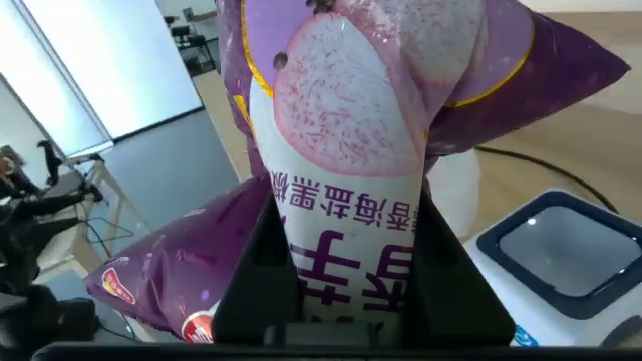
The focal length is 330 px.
Which sits further from the lens, the spot at pixel <223, 250> or the chip bag at pixel <350, 159>? Answer in a sentence.
My answer is the spot at pixel <223, 250>.

How far is the spot at pixel <319, 98> from the chip bag at pixel <350, 159>? Tell me briefly.
~0.016m

Depth to the spot at pixel <205, 292>, please. Tell me briefly.
About 0.096m.

If I drew a straight line from the spot at pixel <205, 292> to the spot at pixel <286, 192>, how long would it be? Answer in a sentence.
The distance is about 0.044m.

Please tell me the depth of the spot at pixel <286, 192> as seen from the camera. Answer in a sentence.
The spot at pixel <286, 192> sits about 0.078m away.

Report the point-to-point distance between the spot at pixel <384, 208> and the spot at pixel <334, 205>. Tell me briefly.
Around 0.012m, point to point.

Depth reading at the spot at pixel <467, 283>? Tell me briefly.
0.073m, roughly.

